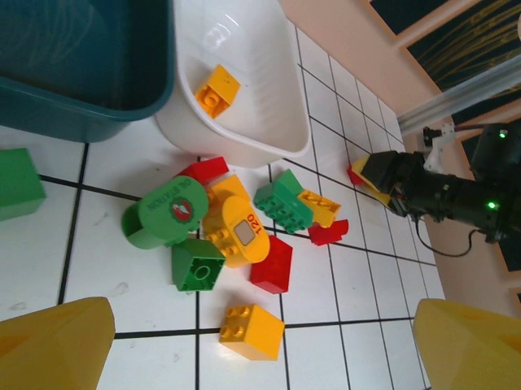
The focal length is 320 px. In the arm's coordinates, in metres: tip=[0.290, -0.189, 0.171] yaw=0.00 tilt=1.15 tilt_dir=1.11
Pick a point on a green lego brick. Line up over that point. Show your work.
Green lego brick: at (198, 262)
Going straight down, the gripper lands at: (77, 342)
Offset right in the picture ≈ 0.066 m
Offset up in the picture ≈ 0.060 m
Picture right, in the arm's axes = (cos(yaw), sin(yaw)) = (cos(0.00), sin(0.00)) = (1.000, 0.000)
Picture up, in the arm's axes = (-sin(yaw), cos(yaw)) = (0.000, 1.000)
Move = offset right * picture right + offset up * picture up = 0.066 * (1.000, 0.000) + 0.060 * (0.000, 1.000) = (0.066, 0.060) m
New position = tip + move = (0.290, -0.189) + (0.066, 0.060) = (0.356, -0.129) m
Length of the move = sqrt(0.066^2 + 0.060^2) = 0.089 m
Already lined up (within 0.02 m)? 0.089 >= 0.02, so no
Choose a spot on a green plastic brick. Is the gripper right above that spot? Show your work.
Green plastic brick: at (22, 192)
Going straight down, the gripper lands at: (77, 342)
Offset right in the picture ≈ -0.056 m
Offset up in the picture ≈ 0.071 m
Picture right, in the arm's axes = (cos(yaw), sin(yaw)) = (cos(0.00), sin(0.00)) = (1.000, 0.000)
Picture up, in the arm's axes = (-sin(yaw), cos(yaw)) = (0.000, 1.000)
Move = offset right * picture right + offset up * picture up = -0.056 * (1.000, 0.000) + 0.071 * (0.000, 1.000) = (-0.056, 0.071) m
New position = tip + move = (0.290, -0.189) + (-0.056, 0.071) = (0.234, -0.118) m
Length of the move = sqrt((-0.056)^2 + 0.071^2) = 0.090 m
Lined up (within 0.02 m)? 0.090 >= 0.02, so no
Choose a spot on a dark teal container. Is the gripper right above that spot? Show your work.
Dark teal container: at (87, 64)
Going straight down, the gripper lands at: (77, 342)
Offset right in the picture ≈ -0.047 m (as if seen from straight overhead; perspective puts the point's pixel right of the landing spot)
Offset up in the picture ≈ 0.205 m
Picture right, in the arm's axes = (cos(yaw), sin(yaw)) = (cos(0.00), sin(0.00)) = (1.000, 0.000)
Picture up, in the arm's axes = (-sin(yaw), cos(yaw)) = (0.000, 1.000)
Move = offset right * picture right + offset up * picture up = -0.047 * (1.000, 0.000) + 0.205 * (0.000, 1.000) = (-0.047, 0.205) m
New position = tip + move = (0.290, -0.189) + (-0.047, 0.205) = (0.243, 0.016) m
Length of the move = sqrt((-0.047)^2 + 0.205^2) = 0.210 m
Lined up (within 0.02 m)? 0.210 >= 0.02, so no
